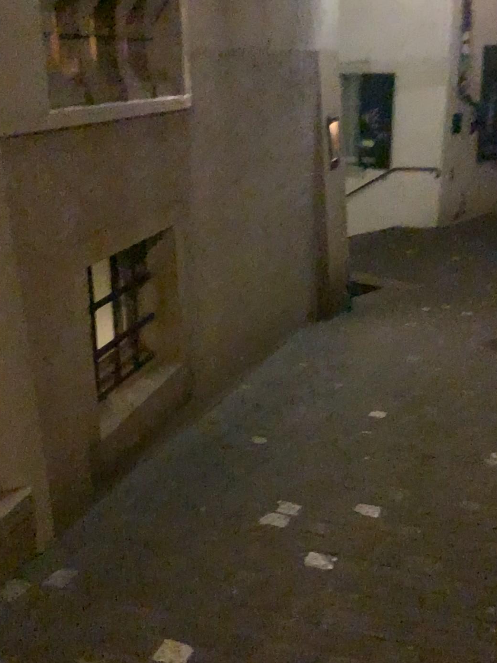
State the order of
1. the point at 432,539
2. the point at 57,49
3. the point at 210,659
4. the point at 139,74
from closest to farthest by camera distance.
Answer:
the point at 210,659 < the point at 57,49 < the point at 432,539 < the point at 139,74

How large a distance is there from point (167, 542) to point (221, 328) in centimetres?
188

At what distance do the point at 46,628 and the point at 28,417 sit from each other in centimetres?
65

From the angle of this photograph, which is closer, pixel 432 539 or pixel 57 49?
pixel 57 49

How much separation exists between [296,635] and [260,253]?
308cm

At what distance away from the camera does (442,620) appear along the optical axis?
91.7 inches

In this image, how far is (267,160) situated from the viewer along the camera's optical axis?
4.93 meters

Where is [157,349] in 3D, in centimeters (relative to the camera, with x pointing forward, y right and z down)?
(374, -45, 9)

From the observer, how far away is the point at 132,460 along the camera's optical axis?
11.1 feet

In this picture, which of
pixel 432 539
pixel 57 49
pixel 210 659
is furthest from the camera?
pixel 432 539

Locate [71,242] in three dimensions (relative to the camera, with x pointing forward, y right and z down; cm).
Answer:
(270, -63, -32)

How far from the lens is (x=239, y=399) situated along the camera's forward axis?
4311 millimetres

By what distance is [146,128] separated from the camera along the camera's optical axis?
3.22 metres

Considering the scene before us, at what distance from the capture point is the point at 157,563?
2.57 metres

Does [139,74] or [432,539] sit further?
[139,74]

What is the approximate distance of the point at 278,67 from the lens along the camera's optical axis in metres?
4.95

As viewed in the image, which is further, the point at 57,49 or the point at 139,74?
the point at 139,74

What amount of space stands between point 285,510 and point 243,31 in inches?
108

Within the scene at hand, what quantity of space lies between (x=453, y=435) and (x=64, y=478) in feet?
6.86

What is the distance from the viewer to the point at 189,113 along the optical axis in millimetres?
3642

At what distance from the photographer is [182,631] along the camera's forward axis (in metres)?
2.21

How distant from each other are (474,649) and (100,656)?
107 centimetres

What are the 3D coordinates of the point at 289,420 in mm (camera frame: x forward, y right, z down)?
(4008, 216, 475)
